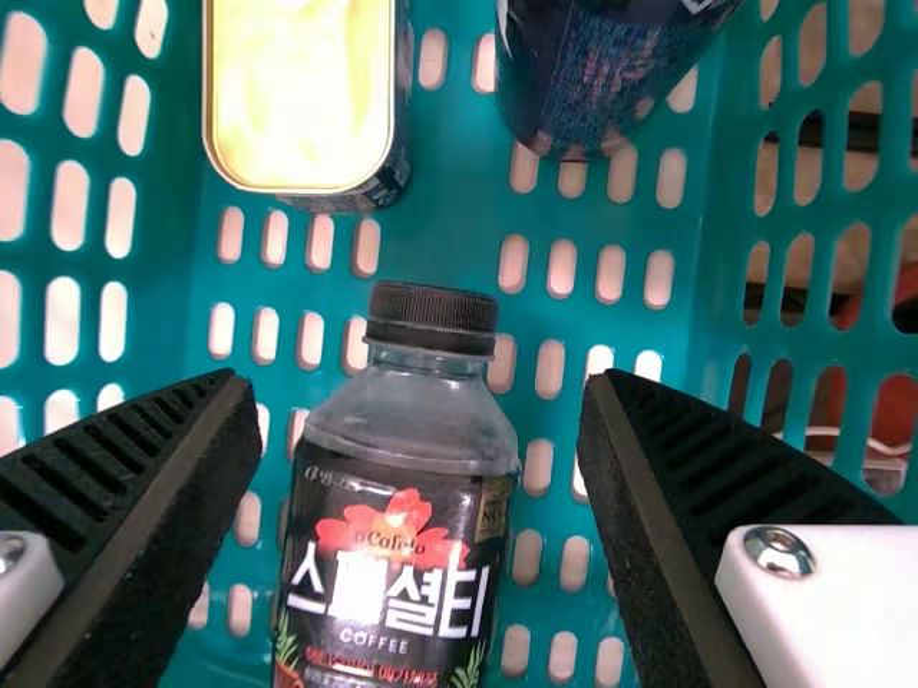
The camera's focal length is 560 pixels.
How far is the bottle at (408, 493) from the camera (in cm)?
15.3
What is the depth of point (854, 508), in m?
0.08
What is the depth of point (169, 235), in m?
0.20
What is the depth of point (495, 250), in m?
0.21
